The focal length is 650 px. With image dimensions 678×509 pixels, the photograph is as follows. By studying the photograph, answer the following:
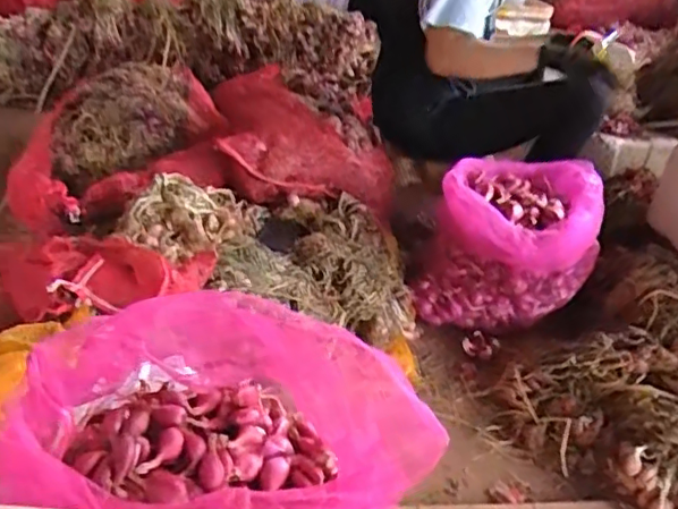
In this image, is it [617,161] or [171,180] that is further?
[617,161]

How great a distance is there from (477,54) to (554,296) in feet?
1.853

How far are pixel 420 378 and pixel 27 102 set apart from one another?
4.127ft

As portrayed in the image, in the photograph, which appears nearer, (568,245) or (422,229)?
(568,245)

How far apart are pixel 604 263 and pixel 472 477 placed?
59.1cm

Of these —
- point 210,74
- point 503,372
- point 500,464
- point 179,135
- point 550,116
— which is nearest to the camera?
point 500,464

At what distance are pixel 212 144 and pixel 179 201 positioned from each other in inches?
11.09

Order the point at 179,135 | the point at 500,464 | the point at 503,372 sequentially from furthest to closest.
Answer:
the point at 179,135 → the point at 503,372 → the point at 500,464

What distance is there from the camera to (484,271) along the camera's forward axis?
4.339 ft

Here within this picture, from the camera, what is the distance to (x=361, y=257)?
1.322 metres

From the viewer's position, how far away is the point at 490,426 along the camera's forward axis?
1.166m

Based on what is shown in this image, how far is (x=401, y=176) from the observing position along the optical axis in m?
1.626

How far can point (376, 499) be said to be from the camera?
0.411 m

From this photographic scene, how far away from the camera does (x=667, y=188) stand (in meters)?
1.496

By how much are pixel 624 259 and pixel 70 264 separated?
1109mm

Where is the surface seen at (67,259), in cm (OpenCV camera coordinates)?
(-45.9, 0.8, 109.0)

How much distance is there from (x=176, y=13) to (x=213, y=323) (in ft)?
4.866

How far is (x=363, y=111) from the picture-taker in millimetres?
1786

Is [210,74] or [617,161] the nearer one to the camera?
[617,161]

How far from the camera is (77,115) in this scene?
1430 mm

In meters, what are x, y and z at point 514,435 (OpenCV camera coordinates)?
(0.311, 0.322, 1.146)

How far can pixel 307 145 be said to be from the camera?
1406mm

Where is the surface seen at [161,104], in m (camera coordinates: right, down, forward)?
(-0.400, -0.337, 1.455)
